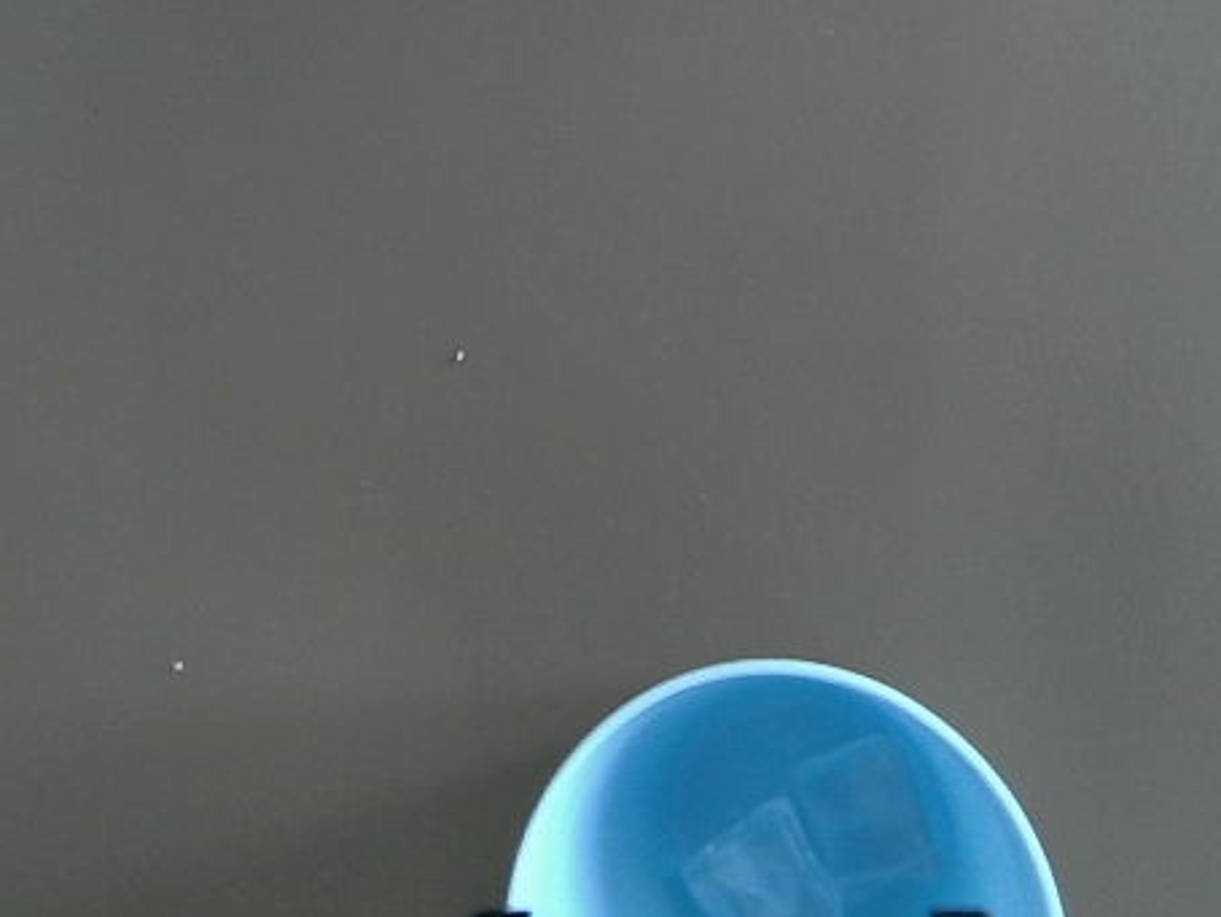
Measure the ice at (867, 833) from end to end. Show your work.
Real span ≈ 2.6 cm
Opposite edges: (841, 748), (882, 881)
Span in the image = √((882 - 841)² + (881 - 748)²) = 139 px
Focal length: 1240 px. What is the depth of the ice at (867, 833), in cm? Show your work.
Distance from the camera = focal length · real span / span in the image = 1240 · 2.6 / 139 = 23.2 cm
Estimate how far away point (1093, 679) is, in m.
0.246
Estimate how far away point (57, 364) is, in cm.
30.0
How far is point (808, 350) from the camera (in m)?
0.268
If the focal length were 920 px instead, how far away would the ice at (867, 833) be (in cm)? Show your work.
Distance from the camera = focal length · real span / span in the image = 920 · 2.6 / 139 = 17.2 cm
